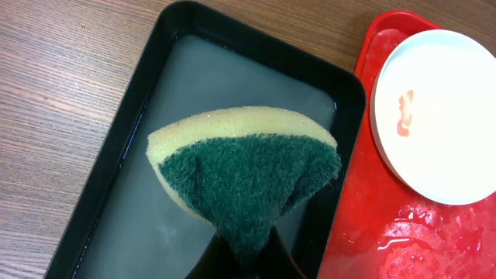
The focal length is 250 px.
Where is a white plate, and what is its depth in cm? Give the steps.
Location: (436, 149)
Edges: (433, 30), (433, 199)
Apparent size = 199 - 30 = 169 px
True size: about 18.4 cm
Depth = focal length * true size / apparent size = 250 * 18.4 / 169 = 27.2 cm
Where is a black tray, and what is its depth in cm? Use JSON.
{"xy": [319, 89], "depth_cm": 25.6}
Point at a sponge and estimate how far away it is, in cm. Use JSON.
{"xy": [245, 159], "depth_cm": 6.8}
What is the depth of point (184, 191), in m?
0.070
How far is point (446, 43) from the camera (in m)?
0.282
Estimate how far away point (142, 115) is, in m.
0.219
